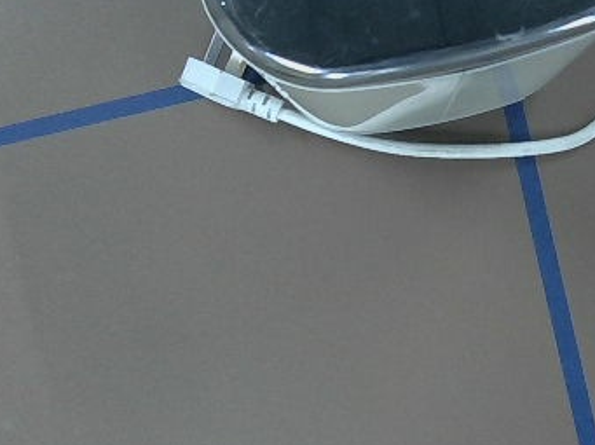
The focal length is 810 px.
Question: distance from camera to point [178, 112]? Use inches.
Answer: 17.1 in

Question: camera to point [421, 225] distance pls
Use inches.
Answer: 16.5 in

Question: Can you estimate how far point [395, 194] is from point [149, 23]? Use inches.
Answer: 6.3 in

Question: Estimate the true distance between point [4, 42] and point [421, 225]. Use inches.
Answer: 9.8 in

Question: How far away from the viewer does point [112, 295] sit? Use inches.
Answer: 17.4 in

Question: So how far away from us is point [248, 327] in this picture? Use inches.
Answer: 17.0 in

